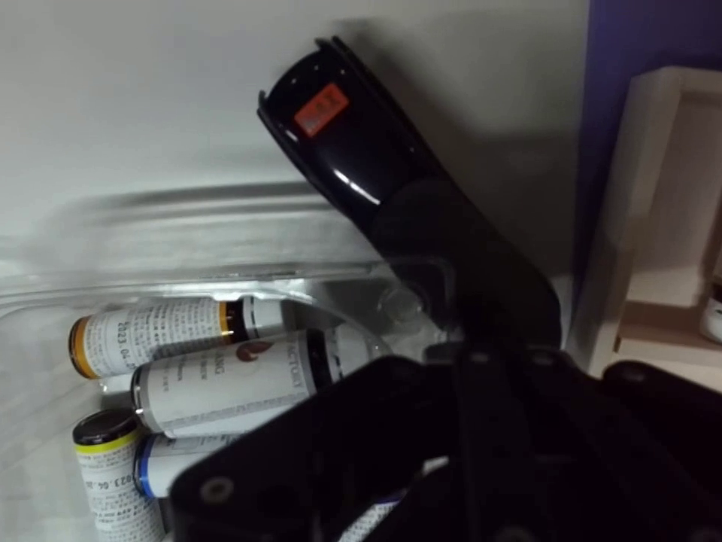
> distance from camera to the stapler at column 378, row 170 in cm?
17.6
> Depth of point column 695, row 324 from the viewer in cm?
19.9
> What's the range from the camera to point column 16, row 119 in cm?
20.6
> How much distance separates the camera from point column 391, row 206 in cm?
17.6
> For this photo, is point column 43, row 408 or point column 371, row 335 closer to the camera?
point column 371, row 335
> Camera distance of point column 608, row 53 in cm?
18.7
